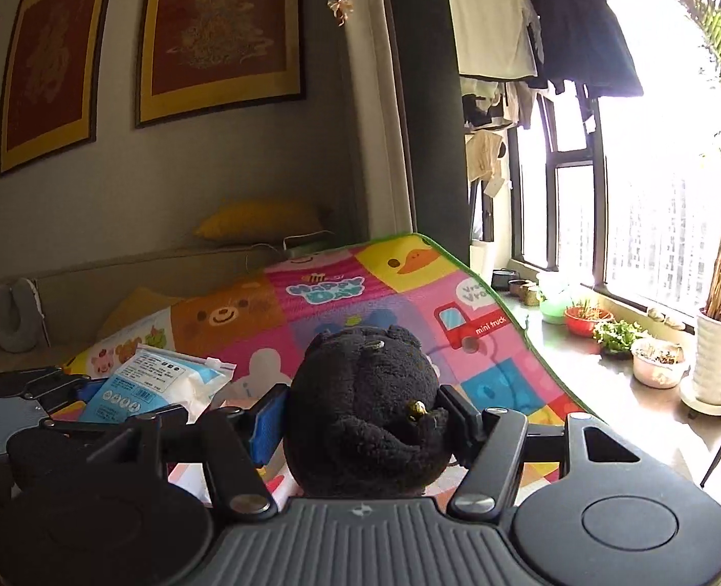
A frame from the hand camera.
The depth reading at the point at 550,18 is 53.6 inches.
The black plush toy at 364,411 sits 4.2 inches from the camera.
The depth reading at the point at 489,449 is 2.9 inches.
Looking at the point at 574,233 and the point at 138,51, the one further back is the point at 574,233.
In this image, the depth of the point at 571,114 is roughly 92.5 inches.
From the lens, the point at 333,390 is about 4.3 inches away.
